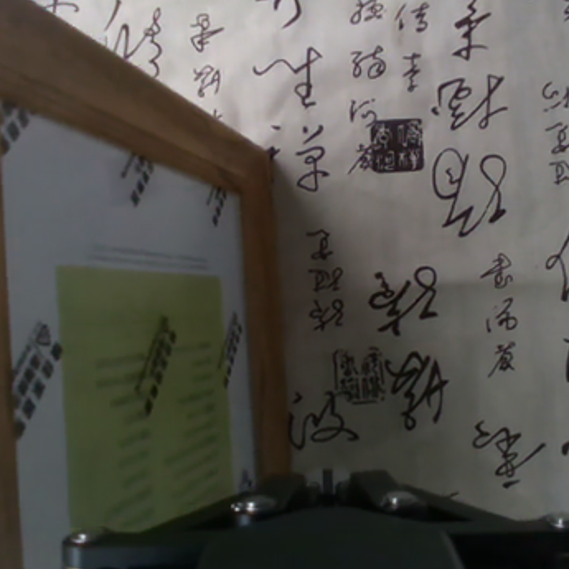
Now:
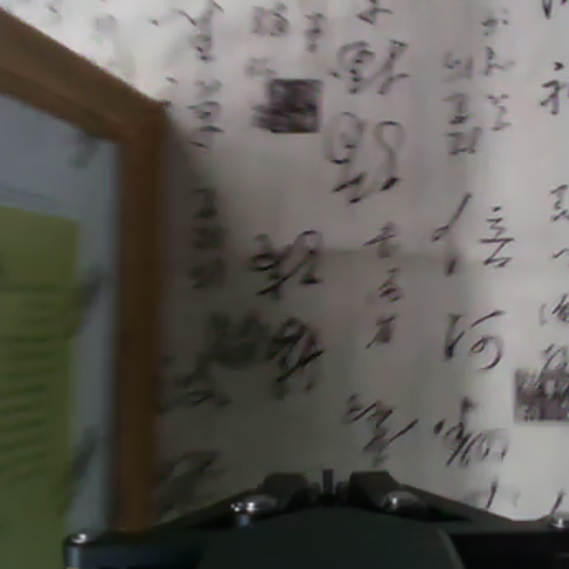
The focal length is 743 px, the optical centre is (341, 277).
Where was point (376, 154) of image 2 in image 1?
[482, 187]
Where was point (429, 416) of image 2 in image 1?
[556, 438]
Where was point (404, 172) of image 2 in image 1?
[510, 203]
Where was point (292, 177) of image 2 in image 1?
[403, 214]
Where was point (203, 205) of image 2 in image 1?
[318, 247]
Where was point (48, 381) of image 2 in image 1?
[213, 435]
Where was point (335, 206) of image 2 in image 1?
[446, 241]
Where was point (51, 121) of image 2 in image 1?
[197, 183]
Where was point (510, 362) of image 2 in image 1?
out of view
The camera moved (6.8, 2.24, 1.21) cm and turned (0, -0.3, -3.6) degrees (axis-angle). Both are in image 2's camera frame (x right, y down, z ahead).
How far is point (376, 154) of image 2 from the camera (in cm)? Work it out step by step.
In image 1: (482, 187)
Lens distortion: small
Corrected for the turn = (482, 187) rotated by (0, 0.3, 3.6) degrees = (491, 196)
Shift in x = 491 − 376 = 115 px
Pixels from centre = 491 − 341 = 150 px
Depth = (focal length × move right − pixels from centre × move ahead) / shift = (743 × 6.8 − 150 × 1.21) / 115 = (5052.4 − 181.5) / 115 = 4870.9 / 115 = 42.4 cm
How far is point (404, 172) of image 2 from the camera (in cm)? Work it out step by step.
In image 1: (510, 203)
Lens distortion: small
Corrected for the turn = (510, 203) rotated by (0, 0.3, 3.6) degrees = (518, 214)
Shift in x = 518 − 404 = 114 px
Pixels from centre = 518 − 341 = 177 px
Depth = (focal length × move right − pixels from centre × move ahead) / shift = (743 × 6.8 − 177 × 1.21) / 114 = (5052.4 − 214.17) / 114 = 4838.23 / 114 = 42.4 cm
